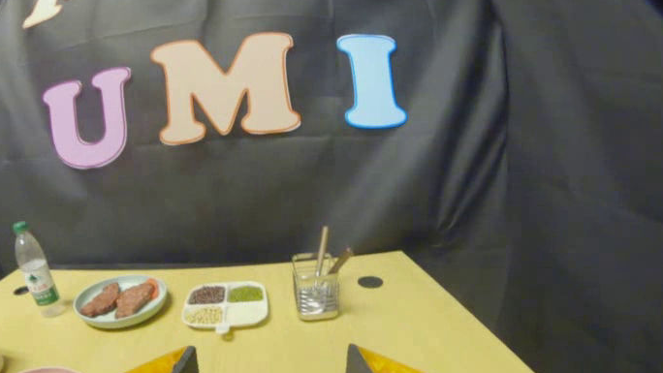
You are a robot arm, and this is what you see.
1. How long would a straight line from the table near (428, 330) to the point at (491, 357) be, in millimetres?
135mm.
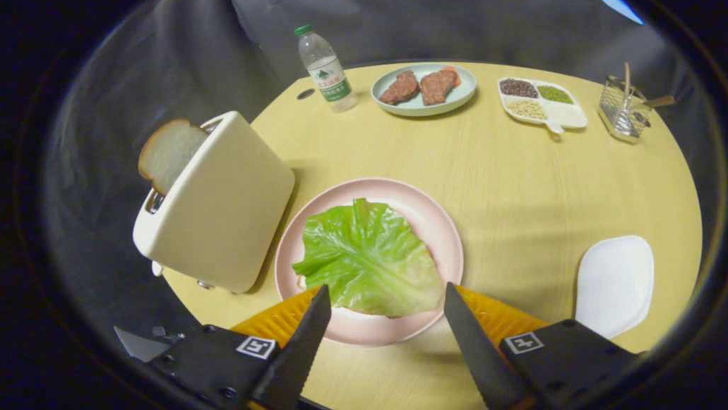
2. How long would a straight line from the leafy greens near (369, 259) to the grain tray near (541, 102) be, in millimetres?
414mm.
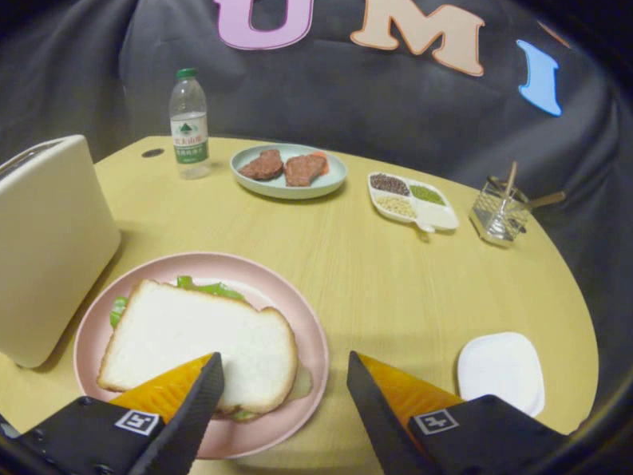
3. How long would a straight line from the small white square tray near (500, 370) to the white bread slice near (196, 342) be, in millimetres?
299mm.
